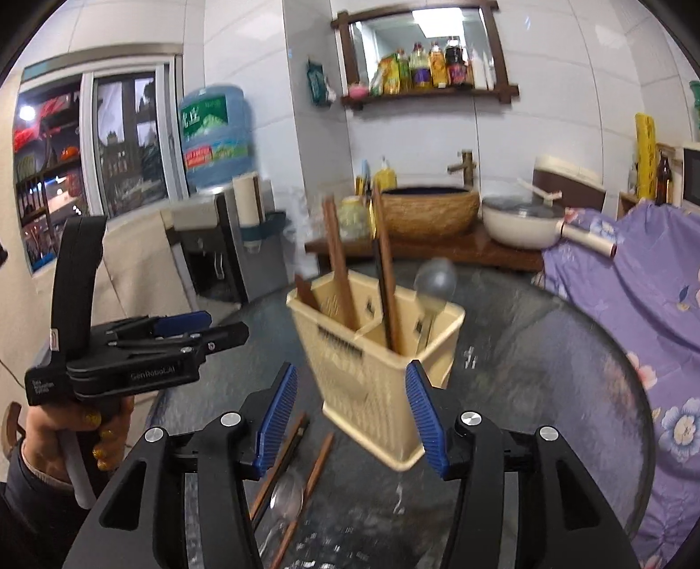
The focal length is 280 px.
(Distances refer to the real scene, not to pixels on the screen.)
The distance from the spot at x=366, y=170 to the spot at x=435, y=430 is 125cm.
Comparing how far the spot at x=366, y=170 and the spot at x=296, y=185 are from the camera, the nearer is the spot at x=296, y=185.
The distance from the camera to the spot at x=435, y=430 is 7cm.
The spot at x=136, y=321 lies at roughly 18cm from the camera.
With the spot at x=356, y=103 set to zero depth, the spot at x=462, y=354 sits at -67cm.
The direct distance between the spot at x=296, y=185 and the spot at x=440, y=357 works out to 91cm.
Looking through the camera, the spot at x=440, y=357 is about 18cm away.
